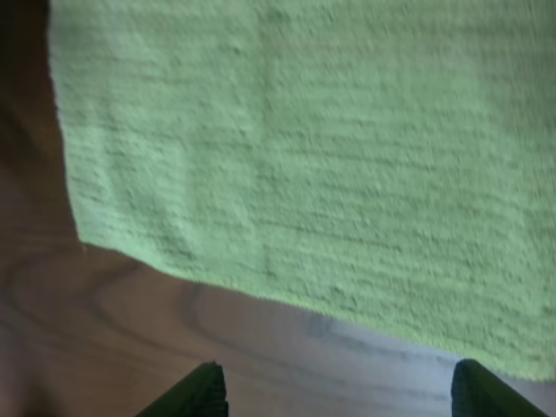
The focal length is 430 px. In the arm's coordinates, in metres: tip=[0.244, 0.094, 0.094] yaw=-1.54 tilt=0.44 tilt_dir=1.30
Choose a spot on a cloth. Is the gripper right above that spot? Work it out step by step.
Cloth: at (344, 156)
Spot straight below the gripper: (434, 249)
Gap right in the picture ≈ -0.043 m
Gap up in the picture ≈ 0.038 m
Picture right, in the arm's axes = (cos(yaw), sin(yaw)) = (cos(-1.54), sin(-1.54)) = (0.031, -1.000)
Picture up, in the arm's axes = (-sin(yaw), cos(yaw)) = (1.000, 0.031)
Move = gap right × picture right + gap up × picture up = -0.043 × (0.031, -1.000) + 0.038 × (1.000, 0.031) = (0.037, 0.044) m
New position = tip + move = (0.244, 0.094) + (0.037, 0.044) = (0.281, 0.138) m
Length of the move = √(0.037² + 0.044²) = 0.057 m
Lined up (within 0.02 m)? 0.057 ≥ 0.02, so no
